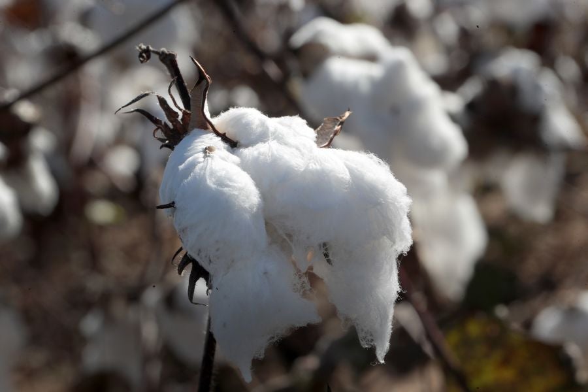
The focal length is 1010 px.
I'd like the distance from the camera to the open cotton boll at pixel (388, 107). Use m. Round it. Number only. 0.36
